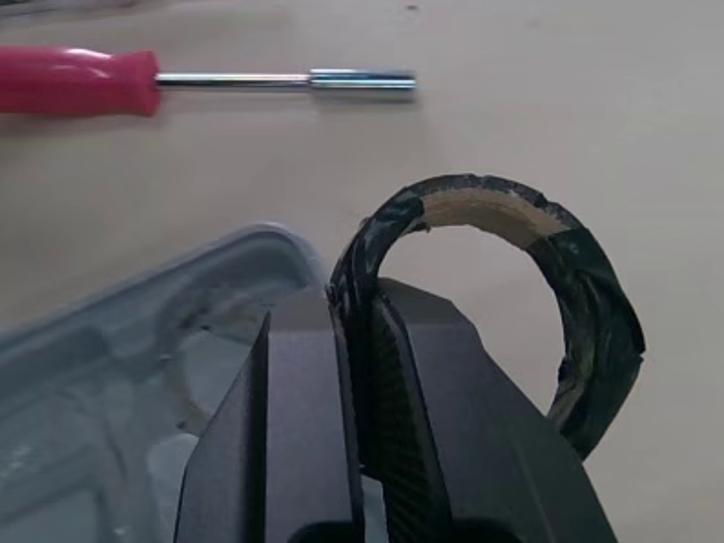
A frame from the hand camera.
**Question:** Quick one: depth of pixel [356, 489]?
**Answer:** Depth: 2.5 inches.

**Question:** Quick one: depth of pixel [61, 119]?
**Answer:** Depth: 9.8 inches.

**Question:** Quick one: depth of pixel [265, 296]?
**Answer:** Depth: 7.4 inches.

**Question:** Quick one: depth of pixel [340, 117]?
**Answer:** Depth: 9.2 inches.

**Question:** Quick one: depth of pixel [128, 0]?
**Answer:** Depth: 10.9 inches.

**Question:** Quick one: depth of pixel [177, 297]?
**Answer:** Depth: 7.2 inches.

